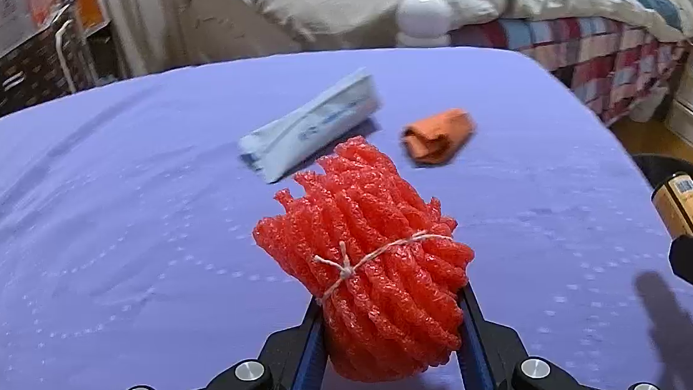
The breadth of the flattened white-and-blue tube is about 2.9 centimetres.
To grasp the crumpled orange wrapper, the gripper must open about 3.1 centimetres.
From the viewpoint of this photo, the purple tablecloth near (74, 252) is 16.9 centimetres away.
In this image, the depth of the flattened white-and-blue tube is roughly 22.7 centimetres.
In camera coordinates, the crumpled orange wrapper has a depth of 22.6 centimetres.
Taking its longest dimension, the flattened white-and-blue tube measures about 9.2 centimetres.
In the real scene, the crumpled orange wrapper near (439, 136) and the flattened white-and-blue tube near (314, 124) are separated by 7.6 centimetres, point to point.
